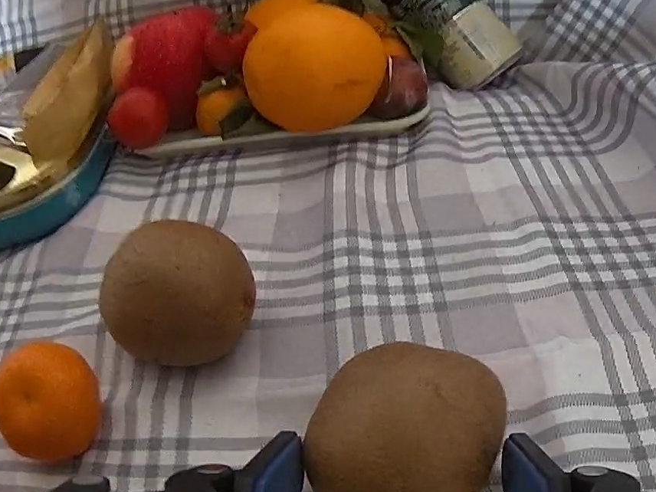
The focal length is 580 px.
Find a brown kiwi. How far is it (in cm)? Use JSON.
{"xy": [405, 429], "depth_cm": 11.7}
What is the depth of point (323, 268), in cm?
23.5
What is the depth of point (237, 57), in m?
0.28
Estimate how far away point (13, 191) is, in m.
0.24
